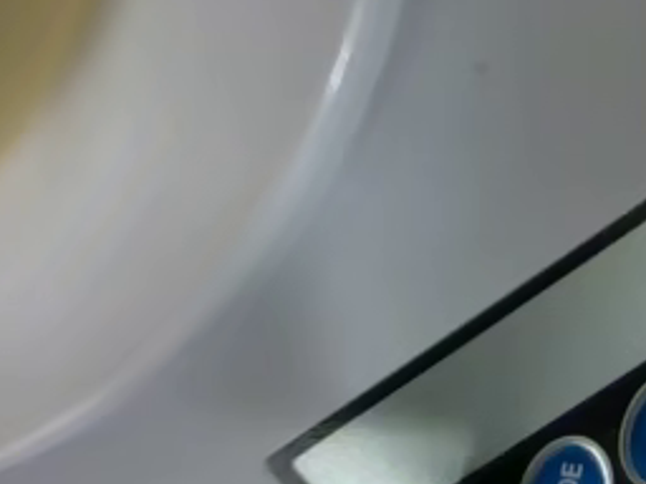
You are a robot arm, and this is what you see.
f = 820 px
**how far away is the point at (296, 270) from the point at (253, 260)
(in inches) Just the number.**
0.3

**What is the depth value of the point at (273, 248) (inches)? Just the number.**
3.4

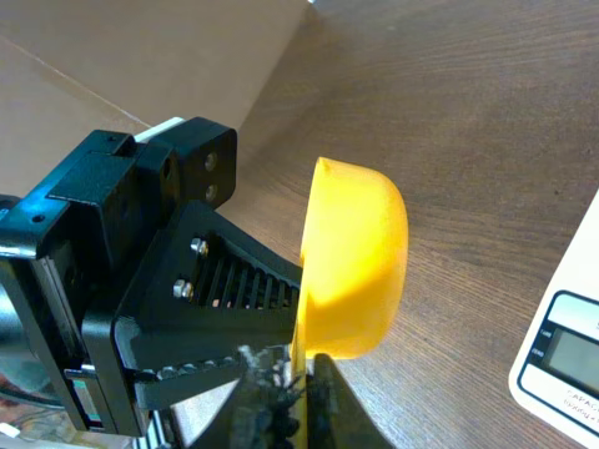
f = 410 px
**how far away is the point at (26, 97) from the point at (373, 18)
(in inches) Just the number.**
23.6

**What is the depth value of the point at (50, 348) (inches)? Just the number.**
4.7

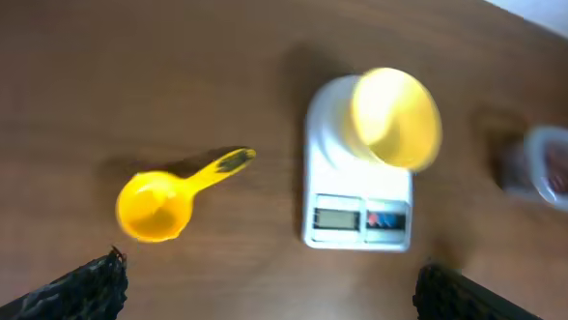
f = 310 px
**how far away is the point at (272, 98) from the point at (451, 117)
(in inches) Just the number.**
12.5

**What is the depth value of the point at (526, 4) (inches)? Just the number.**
25.1

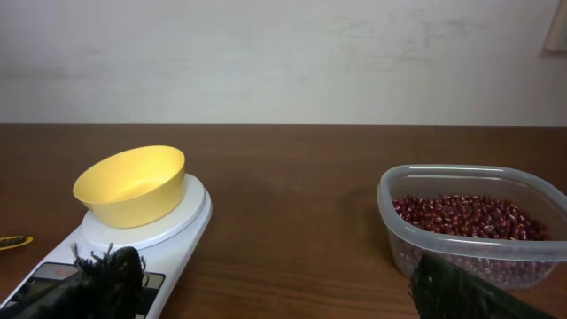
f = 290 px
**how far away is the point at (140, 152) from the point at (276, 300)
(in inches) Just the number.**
10.0

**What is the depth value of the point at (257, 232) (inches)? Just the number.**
13.7

